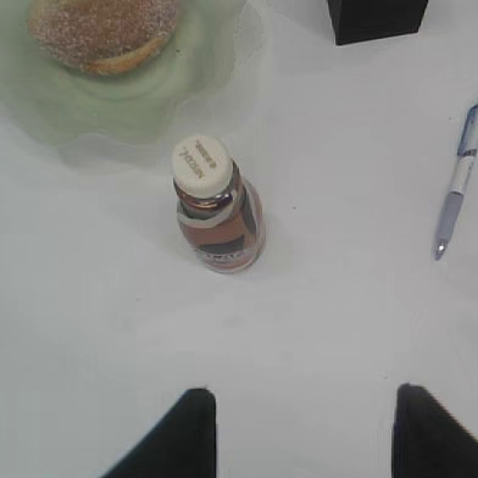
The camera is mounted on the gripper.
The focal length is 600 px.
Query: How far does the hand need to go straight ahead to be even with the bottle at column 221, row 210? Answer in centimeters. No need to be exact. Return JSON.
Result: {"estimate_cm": 24}
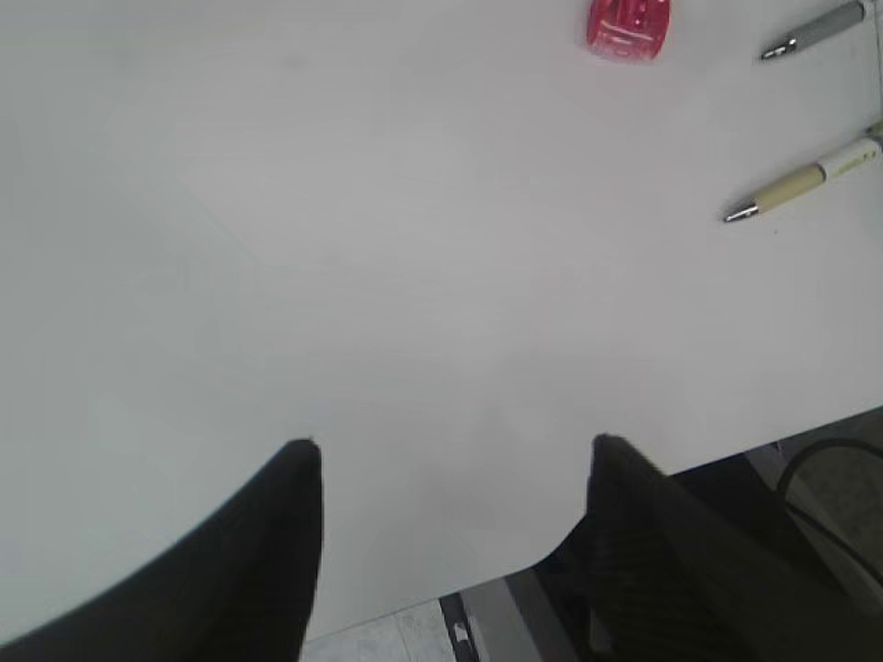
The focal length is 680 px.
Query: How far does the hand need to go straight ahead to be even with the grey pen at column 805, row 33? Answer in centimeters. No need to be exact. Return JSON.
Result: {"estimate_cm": 27}
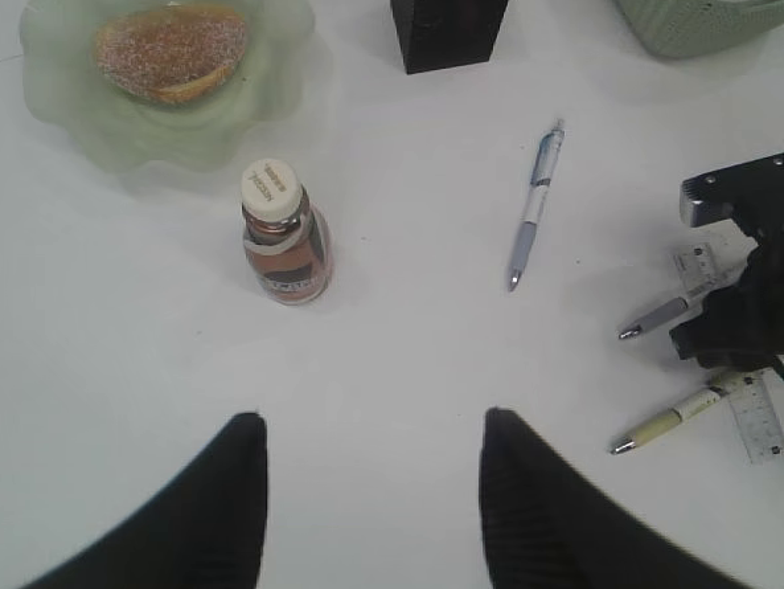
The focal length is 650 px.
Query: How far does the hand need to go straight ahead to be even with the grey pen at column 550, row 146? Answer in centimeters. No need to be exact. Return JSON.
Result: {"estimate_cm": 42}
